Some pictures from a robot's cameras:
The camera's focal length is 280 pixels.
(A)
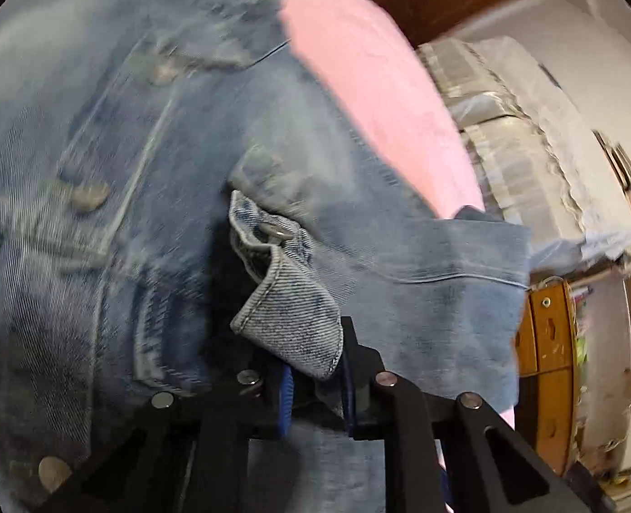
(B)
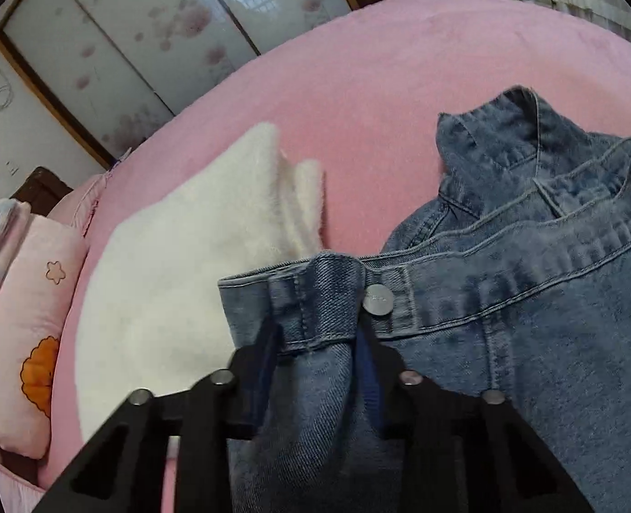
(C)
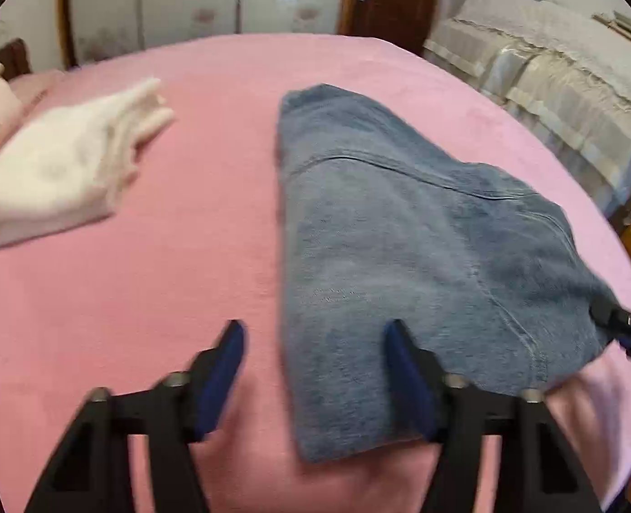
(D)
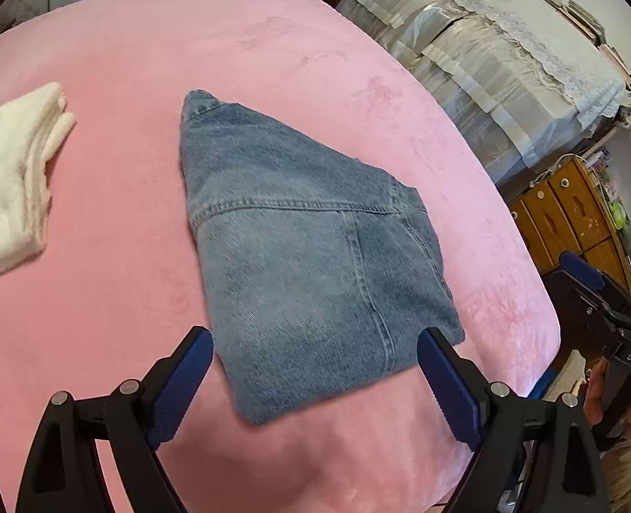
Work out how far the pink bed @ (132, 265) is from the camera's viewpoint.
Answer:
8.8 in
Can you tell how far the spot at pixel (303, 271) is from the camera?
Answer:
9.9 in
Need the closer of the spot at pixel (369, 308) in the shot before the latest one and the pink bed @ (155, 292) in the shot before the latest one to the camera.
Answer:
the spot at pixel (369, 308) in the shot before the latest one
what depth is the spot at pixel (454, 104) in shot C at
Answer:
19.5 in
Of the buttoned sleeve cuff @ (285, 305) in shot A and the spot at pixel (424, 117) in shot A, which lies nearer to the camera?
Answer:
the buttoned sleeve cuff @ (285, 305) in shot A
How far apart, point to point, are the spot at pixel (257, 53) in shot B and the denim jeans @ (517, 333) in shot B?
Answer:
69.6 in
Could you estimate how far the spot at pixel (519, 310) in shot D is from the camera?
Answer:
16.0 in
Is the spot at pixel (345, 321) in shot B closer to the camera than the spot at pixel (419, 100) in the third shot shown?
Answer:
yes
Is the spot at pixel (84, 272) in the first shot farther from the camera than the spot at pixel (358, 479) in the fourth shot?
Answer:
no
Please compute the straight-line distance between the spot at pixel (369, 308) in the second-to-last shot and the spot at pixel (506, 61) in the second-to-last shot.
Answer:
57.9 in
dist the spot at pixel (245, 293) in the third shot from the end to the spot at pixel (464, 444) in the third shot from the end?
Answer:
4.1 in
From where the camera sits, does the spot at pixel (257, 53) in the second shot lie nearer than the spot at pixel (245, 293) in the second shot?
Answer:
no
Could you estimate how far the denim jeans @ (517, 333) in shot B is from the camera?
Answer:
3.7 in
